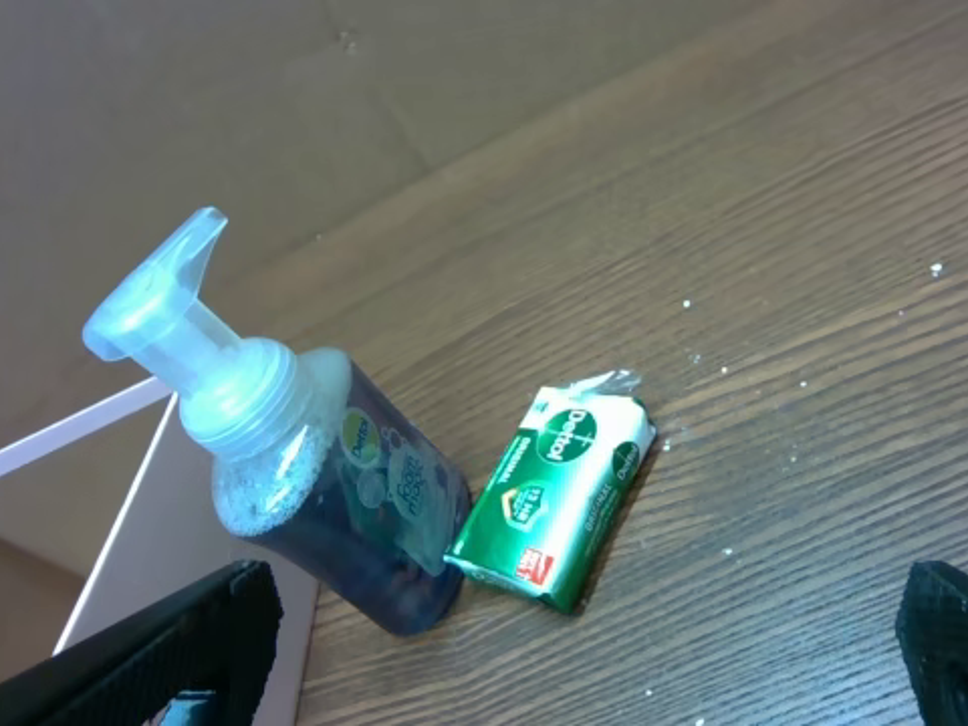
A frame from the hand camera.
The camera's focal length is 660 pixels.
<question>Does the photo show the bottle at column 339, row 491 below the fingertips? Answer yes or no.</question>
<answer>No</answer>
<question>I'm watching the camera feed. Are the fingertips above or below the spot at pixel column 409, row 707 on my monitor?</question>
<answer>Above</answer>
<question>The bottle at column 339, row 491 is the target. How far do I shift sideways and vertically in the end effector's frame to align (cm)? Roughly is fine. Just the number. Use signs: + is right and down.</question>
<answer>[-8, 6]</answer>
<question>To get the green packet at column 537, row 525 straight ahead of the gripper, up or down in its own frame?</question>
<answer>down</answer>
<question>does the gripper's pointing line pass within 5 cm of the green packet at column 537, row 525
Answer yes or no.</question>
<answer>No</answer>
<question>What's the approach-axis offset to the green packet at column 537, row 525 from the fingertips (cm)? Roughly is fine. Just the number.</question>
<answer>13</answer>
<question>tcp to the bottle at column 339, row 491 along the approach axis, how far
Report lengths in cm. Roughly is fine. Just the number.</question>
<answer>11</answer>
